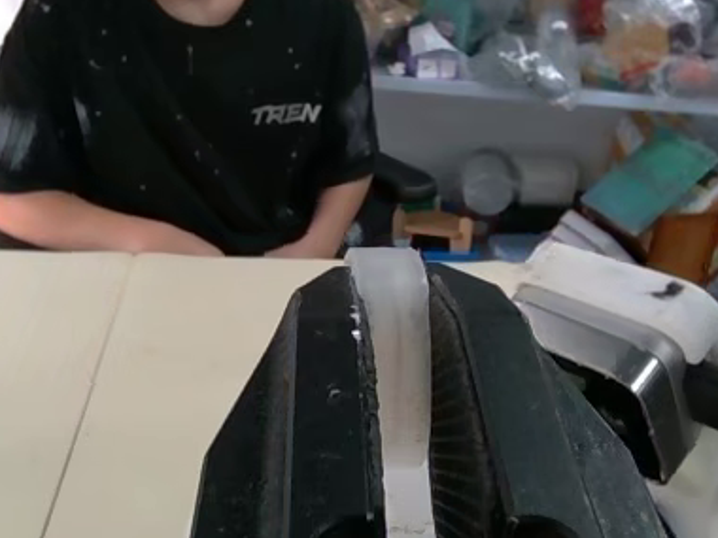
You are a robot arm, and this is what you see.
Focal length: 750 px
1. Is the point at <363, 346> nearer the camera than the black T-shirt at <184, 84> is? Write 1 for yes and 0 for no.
1
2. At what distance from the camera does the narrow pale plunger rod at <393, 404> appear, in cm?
~9.5 cm
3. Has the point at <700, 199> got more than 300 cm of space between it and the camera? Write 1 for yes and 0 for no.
0
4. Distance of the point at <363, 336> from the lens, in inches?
~3.2 in
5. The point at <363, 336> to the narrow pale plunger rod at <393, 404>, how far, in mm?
~17 mm
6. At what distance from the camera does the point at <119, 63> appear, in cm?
~82.2 cm
